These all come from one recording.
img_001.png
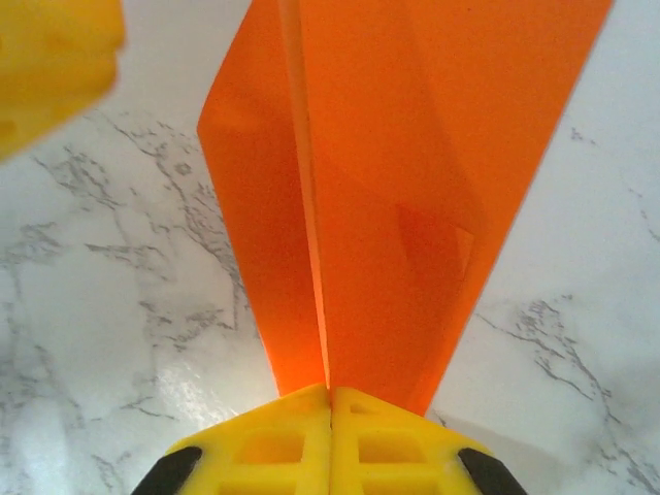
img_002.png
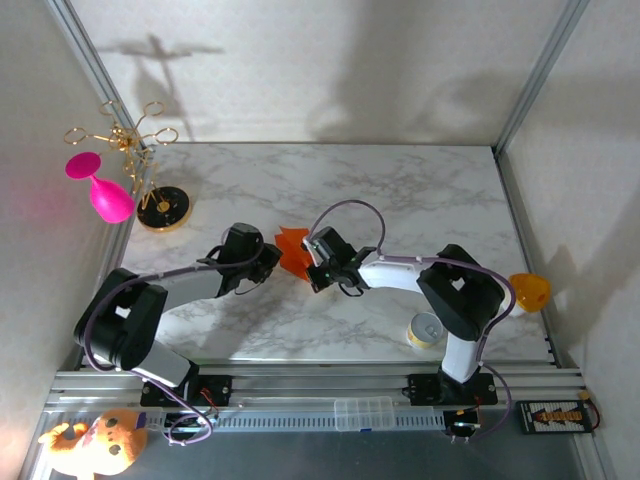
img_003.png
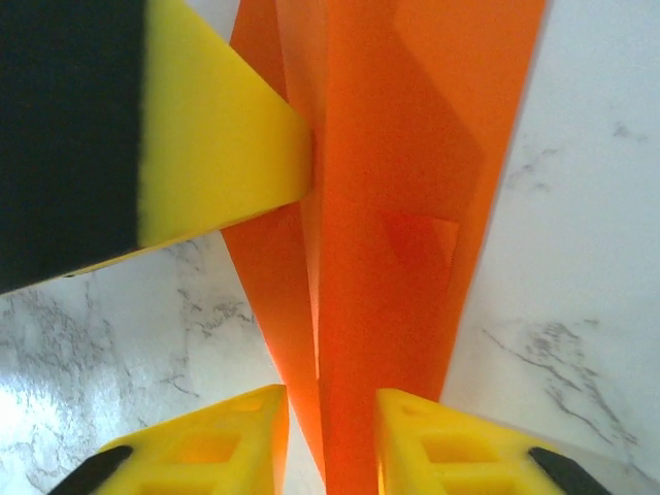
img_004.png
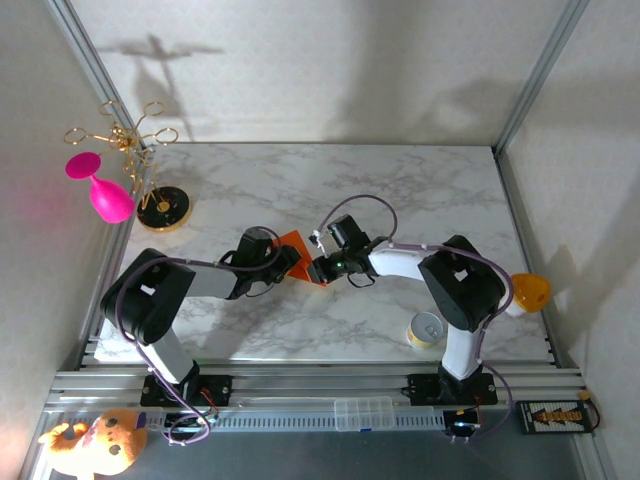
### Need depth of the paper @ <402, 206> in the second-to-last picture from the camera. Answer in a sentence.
I'd estimate 0.104 m.

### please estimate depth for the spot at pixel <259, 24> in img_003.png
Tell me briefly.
Roughly 0.130 m from the viewpoint.

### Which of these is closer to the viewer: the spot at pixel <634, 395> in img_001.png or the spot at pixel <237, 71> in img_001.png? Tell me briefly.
Looks like the spot at pixel <634, 395> in img_001.png.

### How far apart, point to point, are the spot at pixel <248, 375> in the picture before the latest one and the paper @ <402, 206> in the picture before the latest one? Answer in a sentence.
It's about 0.069 m.

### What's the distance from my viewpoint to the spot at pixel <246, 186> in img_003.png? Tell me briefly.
Looks like 0.066 m.

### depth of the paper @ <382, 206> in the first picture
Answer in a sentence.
It's about 0.109 m away.

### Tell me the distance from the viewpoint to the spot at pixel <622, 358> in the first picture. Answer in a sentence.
Its depth is about 0.096 m.

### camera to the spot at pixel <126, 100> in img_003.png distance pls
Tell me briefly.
Roughly 0.052 m.

